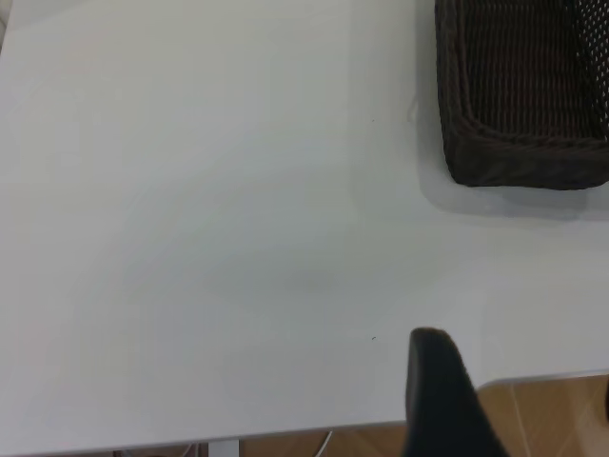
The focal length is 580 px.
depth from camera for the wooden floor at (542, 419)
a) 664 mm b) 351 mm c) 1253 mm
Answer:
c
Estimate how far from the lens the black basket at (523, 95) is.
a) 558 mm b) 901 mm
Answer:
a
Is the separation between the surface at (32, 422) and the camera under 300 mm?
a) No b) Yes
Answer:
a
